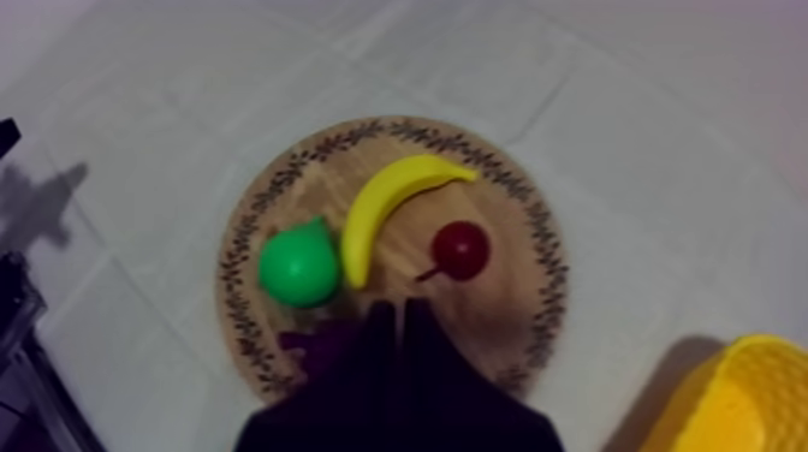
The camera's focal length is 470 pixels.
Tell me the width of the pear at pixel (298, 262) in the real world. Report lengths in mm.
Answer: 65 mm.
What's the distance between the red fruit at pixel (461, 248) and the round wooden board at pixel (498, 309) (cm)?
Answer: 6.3 cm.
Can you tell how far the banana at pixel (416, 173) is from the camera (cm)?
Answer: 40.2 cm.
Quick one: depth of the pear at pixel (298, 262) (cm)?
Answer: 35.1 cm.
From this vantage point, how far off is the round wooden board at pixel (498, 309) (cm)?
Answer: 38.1 cm.
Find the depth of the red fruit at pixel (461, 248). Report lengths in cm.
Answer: 36.5 cm.
